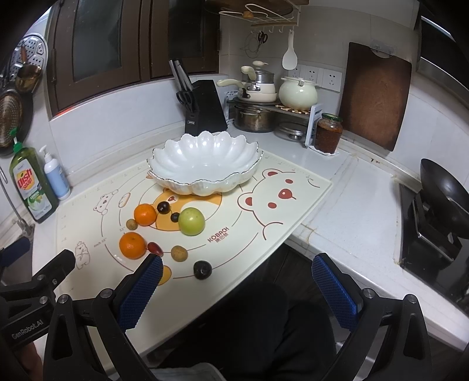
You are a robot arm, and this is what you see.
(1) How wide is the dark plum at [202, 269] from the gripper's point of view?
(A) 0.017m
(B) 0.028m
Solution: (B) 0.028m
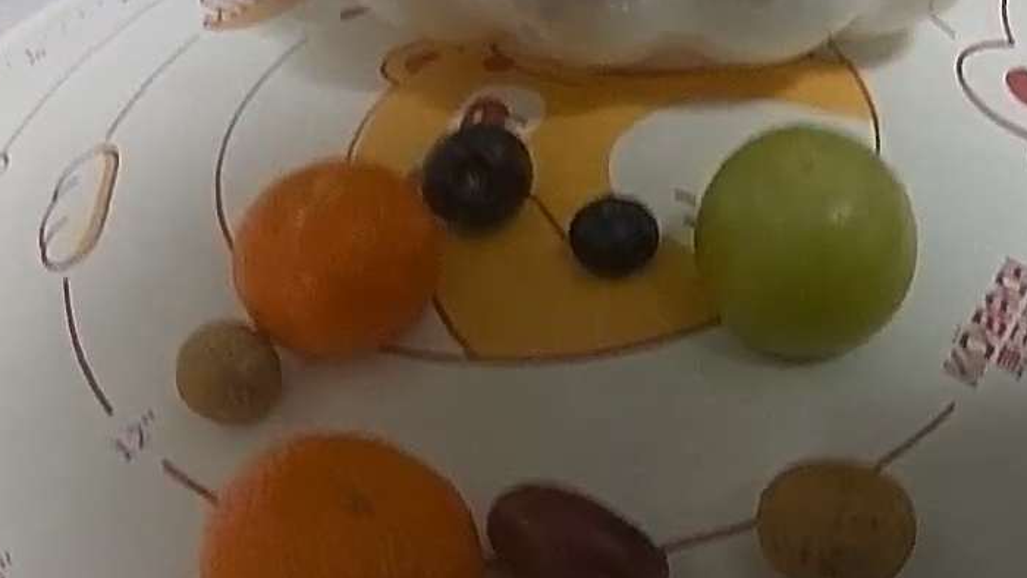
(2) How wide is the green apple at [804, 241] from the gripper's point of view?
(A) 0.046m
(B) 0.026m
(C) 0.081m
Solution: (A) 0.046m
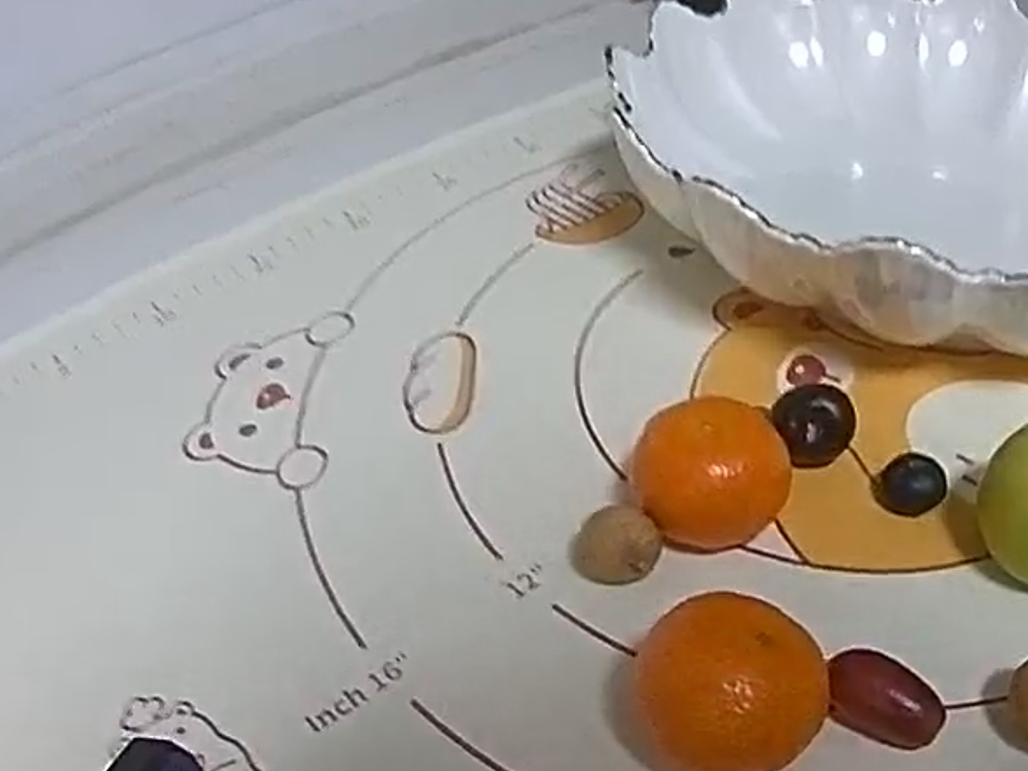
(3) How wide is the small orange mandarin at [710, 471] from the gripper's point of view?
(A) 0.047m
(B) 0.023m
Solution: (A) 0.047m
